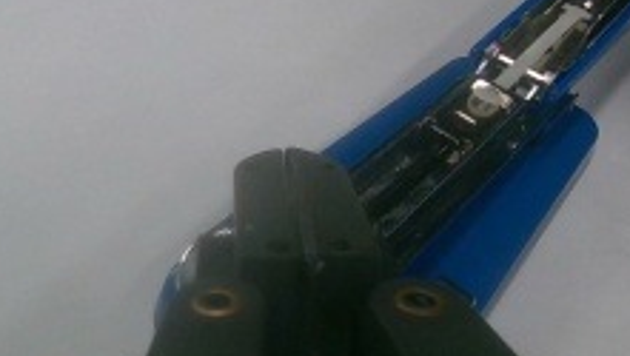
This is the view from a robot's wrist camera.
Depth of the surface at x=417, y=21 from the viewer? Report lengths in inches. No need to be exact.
About 9 in

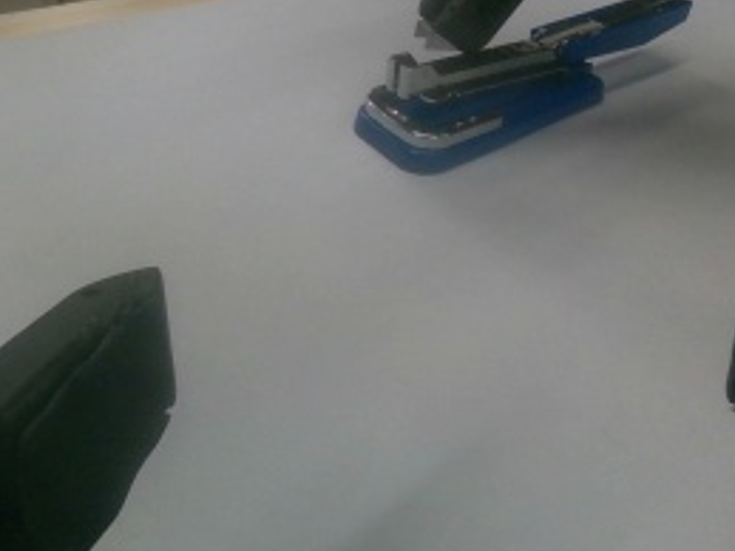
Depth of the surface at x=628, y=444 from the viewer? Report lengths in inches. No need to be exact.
About 7 in

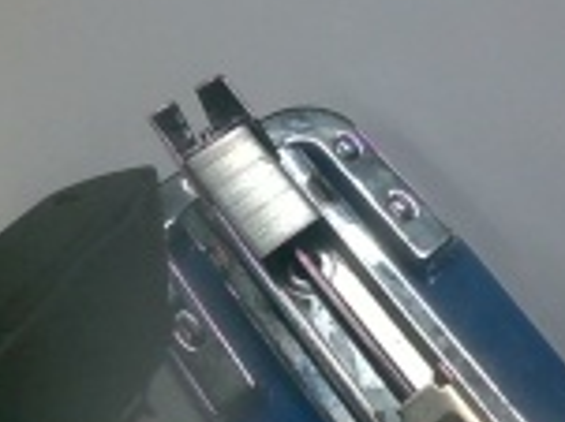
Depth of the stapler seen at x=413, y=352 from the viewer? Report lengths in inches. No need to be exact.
About 5 in

